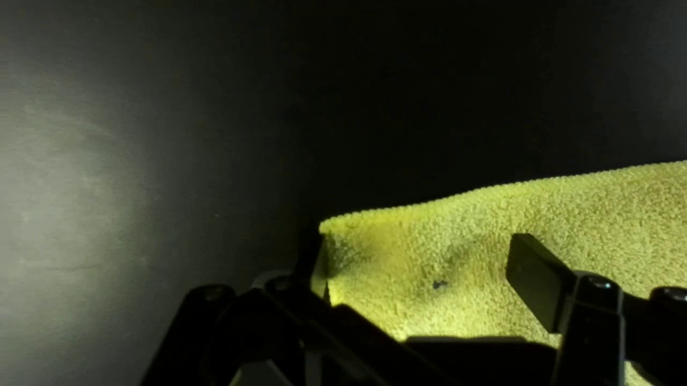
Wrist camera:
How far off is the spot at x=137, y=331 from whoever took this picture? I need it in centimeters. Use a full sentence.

The depth of the spot at x=137, y=331 is 16.6cm.

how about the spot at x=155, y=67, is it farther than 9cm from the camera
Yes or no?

yes

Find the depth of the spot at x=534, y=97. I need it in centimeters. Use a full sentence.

From where the picture was taken, the spot at x=534, y=97 is about 16.0cm away.

